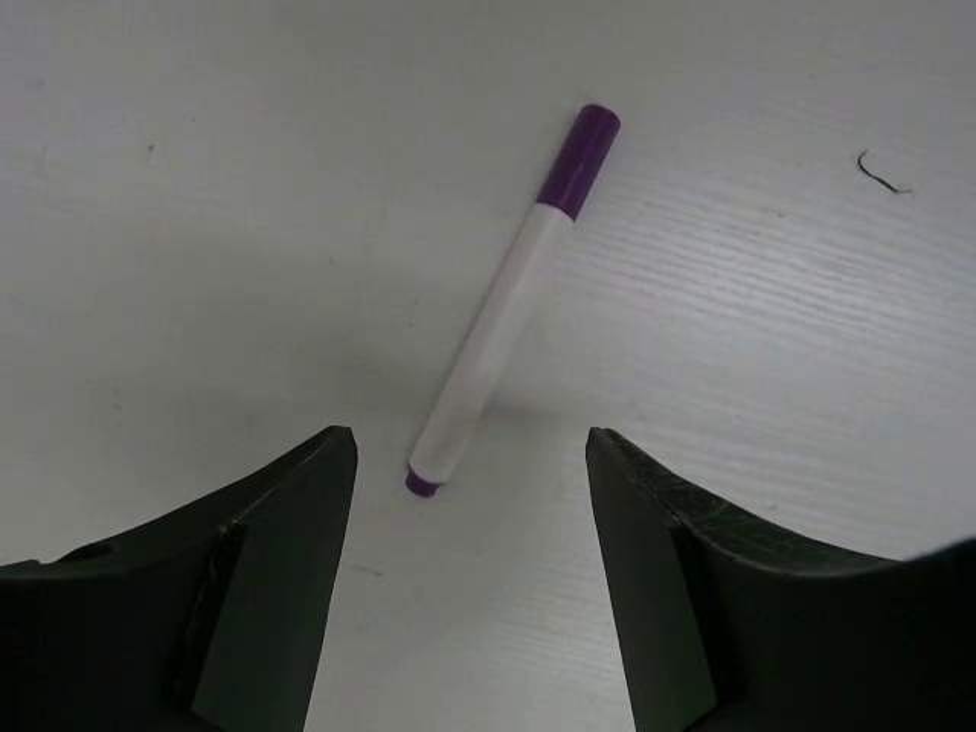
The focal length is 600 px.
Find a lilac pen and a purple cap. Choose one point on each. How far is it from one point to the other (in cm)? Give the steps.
Lilac pen: at (510, 305), depth ≈ 17.5 cm
Purple cap: at (584, 151), depth ≈ 16.3 cm
Gap in the image plane ≈ 4.6 cm
Depth gap = 17.5 - 16.3 = 1.2 cm
Straight-line distance = √(gap in the image plane² + depth gap²) = √(4.6² + 1.2²) = 4.8 cm
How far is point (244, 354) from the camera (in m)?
0.183
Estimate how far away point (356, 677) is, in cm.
19.2
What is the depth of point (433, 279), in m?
0.176
